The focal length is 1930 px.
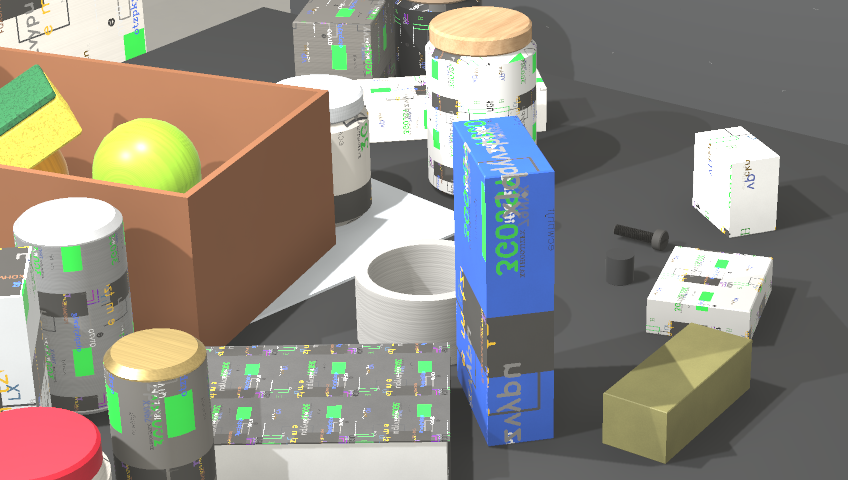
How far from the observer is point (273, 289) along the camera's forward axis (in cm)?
133.0

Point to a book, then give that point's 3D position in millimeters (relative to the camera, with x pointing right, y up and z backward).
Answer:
[331, 411], at (-54, -101, -1132)

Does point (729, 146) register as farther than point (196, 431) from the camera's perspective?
Yes

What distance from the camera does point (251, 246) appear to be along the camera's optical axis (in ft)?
4.230

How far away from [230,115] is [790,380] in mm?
450

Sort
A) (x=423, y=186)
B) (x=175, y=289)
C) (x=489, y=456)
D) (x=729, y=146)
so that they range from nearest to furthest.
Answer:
(x=489, y=456) < (x=175, y=289) < (x=729, y=146) < (x=423, y=186)

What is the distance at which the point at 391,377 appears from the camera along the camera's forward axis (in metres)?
1.168

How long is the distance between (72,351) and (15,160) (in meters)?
0.210

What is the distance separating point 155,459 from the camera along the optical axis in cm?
99.2

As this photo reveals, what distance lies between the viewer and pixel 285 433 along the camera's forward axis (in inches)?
43.74

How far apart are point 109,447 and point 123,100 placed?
353mm

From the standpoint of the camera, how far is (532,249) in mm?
1105

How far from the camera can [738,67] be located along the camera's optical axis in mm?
1668

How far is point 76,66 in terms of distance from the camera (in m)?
1.438

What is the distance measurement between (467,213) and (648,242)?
0.291m

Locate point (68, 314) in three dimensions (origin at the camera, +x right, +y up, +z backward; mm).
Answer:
(-214, -45, -1164)

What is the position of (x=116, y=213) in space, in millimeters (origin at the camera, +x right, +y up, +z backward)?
(-187, 16, -1176)

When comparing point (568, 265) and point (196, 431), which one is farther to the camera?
point (568, 265)
